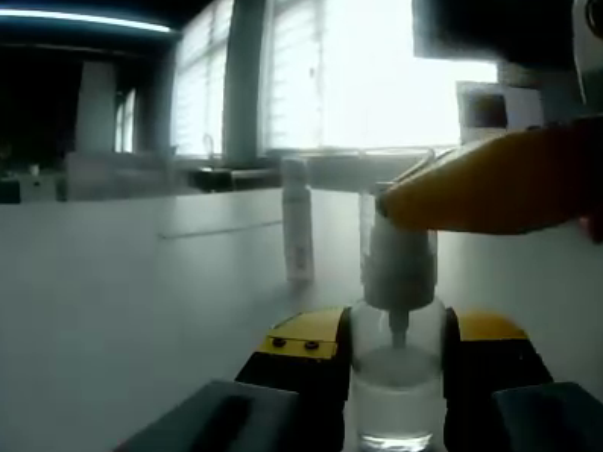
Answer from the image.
Input: how far is the spot at pixel x=353, y=15 from the pump at x=398, y=260 in real life
Output: About 194.6 centimetres.
Input: dist the spot at pixel x=533, y=322 to the spot at pixel x=126, y=182?
Output: About 118.2 centimetres.
Input: Estimate the real-world distance between the spot at pixel x=339, y=304 and the spot at pixel x=187, y=143.
Output: About 362.3 centimetres.
Input: Please compare the pump at x=398, y=260 and the spot at pixel x=533, y=322 and say which is nearer to the camera.
Output: The pump at x=398, y=260.
